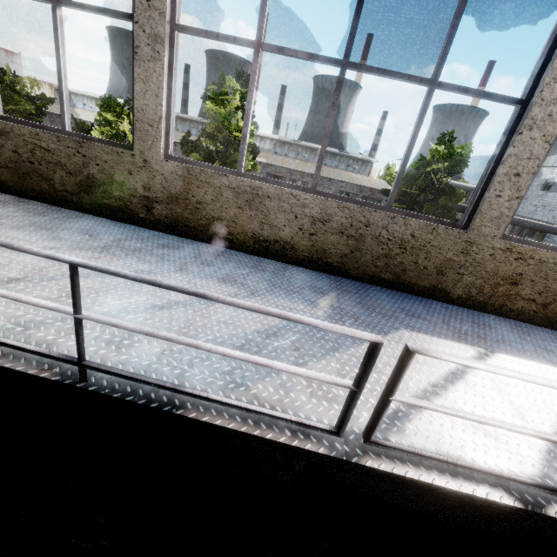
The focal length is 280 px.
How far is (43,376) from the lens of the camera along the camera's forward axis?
1.40m

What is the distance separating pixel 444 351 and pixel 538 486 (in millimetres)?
1262

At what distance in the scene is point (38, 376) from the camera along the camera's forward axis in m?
1.40

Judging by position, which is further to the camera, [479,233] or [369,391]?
[479,233]

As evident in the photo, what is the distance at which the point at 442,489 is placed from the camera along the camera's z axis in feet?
4.37

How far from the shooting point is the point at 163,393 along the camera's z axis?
4.79 feet

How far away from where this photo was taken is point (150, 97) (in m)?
3.13

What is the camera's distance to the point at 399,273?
3518 mm

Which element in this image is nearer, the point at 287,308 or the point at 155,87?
the point at 287,308

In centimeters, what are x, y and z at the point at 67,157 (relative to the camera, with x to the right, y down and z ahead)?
(-266, -152, 351)

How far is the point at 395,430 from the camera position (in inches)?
61.7

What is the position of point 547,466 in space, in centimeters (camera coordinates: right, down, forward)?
(151, 106, 156)

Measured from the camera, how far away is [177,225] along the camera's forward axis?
366 cm

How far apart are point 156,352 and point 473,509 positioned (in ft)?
21.0

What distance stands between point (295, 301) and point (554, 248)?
3141 mm

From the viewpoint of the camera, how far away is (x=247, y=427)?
1.39m

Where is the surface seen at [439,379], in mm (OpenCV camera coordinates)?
(1211, 754, 2090)

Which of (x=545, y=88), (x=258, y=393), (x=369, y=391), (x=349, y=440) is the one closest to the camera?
(x=349, y=440)

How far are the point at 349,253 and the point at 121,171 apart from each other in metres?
3.04

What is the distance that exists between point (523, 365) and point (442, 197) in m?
16.7

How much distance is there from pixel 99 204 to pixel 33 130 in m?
1.10

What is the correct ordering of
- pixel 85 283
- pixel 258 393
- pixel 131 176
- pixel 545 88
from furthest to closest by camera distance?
pixel 131 176, pixel 545 88, pixel 85 283, pixel 258 393

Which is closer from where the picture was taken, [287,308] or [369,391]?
[369,391]
